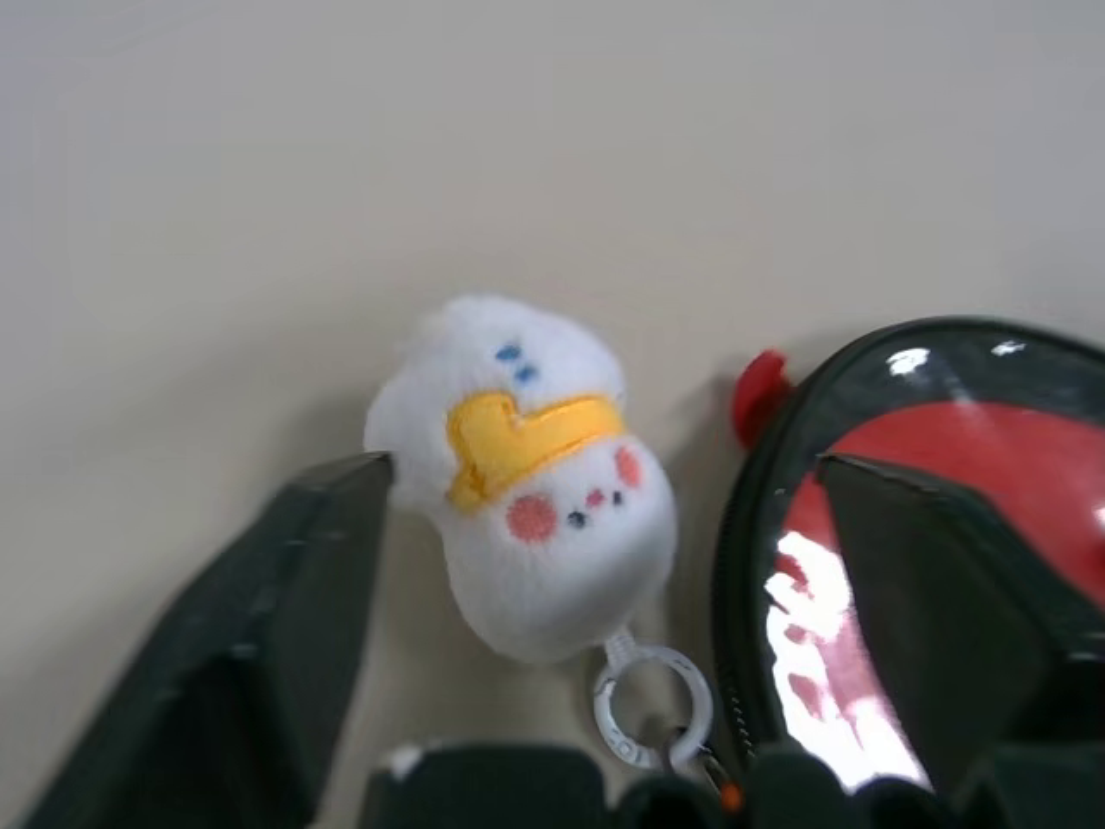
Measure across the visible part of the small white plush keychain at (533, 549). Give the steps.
Actual span ≈ 4.4 cm
Endpoints: (453, 590), (667, 482)
Span in the image = √((667 - 453)² + (590 - 482)²) = 240 px
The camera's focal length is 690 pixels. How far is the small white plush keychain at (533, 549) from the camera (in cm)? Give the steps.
Distance = focal length × actual span / span in the image = 690 × 4.4 / 240 = 12.7 cm
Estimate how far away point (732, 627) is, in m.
0.128
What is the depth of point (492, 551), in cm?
11.5
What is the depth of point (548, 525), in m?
0.115
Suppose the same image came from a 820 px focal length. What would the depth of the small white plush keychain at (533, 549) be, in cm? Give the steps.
Distance = focal length × actual span / span in the image = 820 × 4.4 / 240 = 15.0 cm
